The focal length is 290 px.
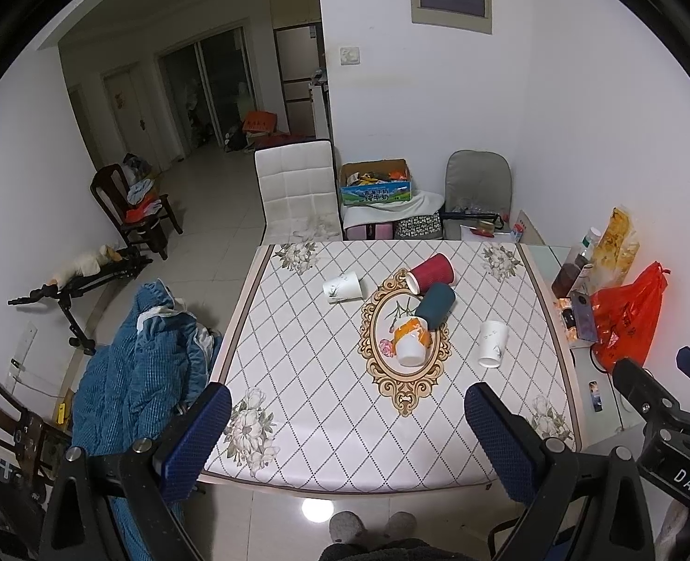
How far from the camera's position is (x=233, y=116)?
375.7 cm

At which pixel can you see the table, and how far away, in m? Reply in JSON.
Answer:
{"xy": [326, 459], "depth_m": 0.475}

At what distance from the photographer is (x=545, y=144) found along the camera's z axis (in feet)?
3.200

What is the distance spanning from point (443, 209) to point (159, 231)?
7.489 feet

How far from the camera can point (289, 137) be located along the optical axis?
3585 mm

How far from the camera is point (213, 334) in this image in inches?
47.23

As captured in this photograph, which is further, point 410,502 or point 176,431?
point 410,502

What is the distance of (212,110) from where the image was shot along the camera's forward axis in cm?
353.3

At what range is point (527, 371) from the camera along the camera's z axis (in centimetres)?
56.0

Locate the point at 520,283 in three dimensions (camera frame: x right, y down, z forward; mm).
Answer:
(530, 0, 747)

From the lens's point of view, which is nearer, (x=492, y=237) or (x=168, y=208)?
(x=492, y=237)

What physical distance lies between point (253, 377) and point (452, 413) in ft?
1.485

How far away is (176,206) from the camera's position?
283.2 cm

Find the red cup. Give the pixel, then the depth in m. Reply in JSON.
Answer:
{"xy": [431, 272], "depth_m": 0.707}

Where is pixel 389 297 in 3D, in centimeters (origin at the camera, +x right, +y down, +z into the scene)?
(11.8, 4.5, 74.7)

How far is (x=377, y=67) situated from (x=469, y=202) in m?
0.876

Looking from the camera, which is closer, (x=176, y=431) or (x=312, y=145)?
(x=176, y=431)

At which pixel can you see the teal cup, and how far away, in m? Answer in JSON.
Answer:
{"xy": [435, 305], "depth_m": 0.645}

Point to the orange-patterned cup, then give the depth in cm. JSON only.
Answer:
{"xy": [411, 341], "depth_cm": 57.6}

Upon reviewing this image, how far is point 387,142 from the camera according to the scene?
138.6 centimetres

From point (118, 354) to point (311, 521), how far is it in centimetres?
111.7
